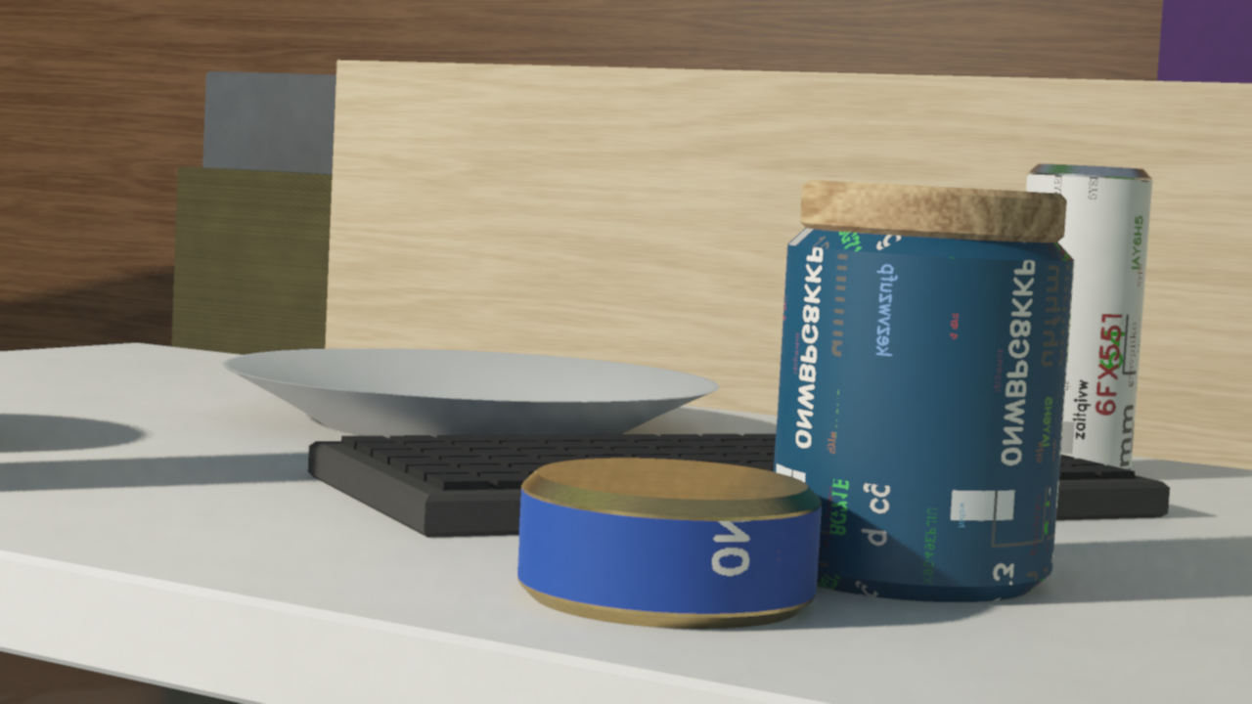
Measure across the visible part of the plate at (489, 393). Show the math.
Real size: about 19.8 cm
Opposite edges: (272, 393), (709, 393)
Size in the image = 709 - 272 = 437 px
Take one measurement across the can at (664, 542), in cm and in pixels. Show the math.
Real size: about 8.3 cm
Opposite edges: (519, 534), (817, 552)
Size in the image = sqrt((817 - 519)^2 + (552 - 534)^2) = 299 px
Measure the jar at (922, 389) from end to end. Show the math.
Real size: about 12.0 cm
Opposite edges: (910, 599), (934, 186)
Size in the image = sqrt((934 - 910)^2 + (599 - 186)^2) = 414 px
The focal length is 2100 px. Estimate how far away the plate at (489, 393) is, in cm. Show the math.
Distance = focal length * real size / size in the image = 2100 * 19.8 / 437 = 95.1 cm
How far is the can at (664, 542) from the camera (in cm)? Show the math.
Distance = focal length * real size / size in the image = 2100 * 8.3 / 299 = 58.3 cm
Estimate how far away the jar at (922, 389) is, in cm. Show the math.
Distance = focal length * real size / size in the image = 2100 * 12.0 / 414 = 60.9 cm
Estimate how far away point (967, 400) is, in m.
0.607
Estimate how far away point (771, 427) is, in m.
1.031
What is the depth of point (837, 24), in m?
3.214
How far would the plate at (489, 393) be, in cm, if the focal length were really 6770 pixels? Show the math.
Distance = focal length * real size / size in the image = 6770 * 19.8 / 437 = 306.7 cm
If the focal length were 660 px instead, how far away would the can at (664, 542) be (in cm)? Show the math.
Distance = focal length * real size / size in the image = 660 * 8.3 / 299 = 18.3 cm
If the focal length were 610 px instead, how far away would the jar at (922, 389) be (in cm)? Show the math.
Distance = focal length * real size / size in the image = 610 * 12.0 / 414 = 17.7 cm
